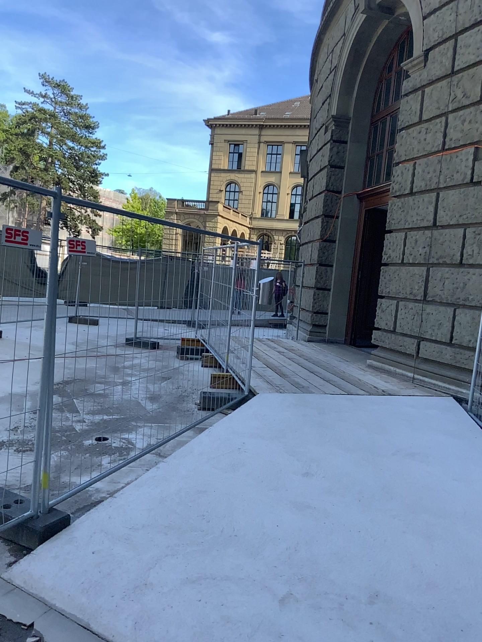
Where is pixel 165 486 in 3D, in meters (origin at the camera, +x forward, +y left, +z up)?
(3.58, 0.50, -1.16)

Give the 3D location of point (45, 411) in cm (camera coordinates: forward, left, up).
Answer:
(301, 110, -55)

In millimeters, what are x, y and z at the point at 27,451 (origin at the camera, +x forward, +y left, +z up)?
(4199, 1671, -1082)

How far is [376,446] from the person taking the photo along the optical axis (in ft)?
15.0

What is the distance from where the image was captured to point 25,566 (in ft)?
8.65

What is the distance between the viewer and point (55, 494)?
3502 millimetres

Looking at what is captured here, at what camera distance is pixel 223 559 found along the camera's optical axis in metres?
2.82

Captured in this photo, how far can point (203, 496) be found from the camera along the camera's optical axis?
3.47 meters

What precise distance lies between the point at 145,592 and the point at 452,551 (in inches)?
67.7

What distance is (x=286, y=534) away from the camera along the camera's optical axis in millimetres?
3096

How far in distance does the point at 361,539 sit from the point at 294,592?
2.15 ft

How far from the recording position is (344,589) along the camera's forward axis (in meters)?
2.64

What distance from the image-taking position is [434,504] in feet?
11.7

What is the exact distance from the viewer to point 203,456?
414cm
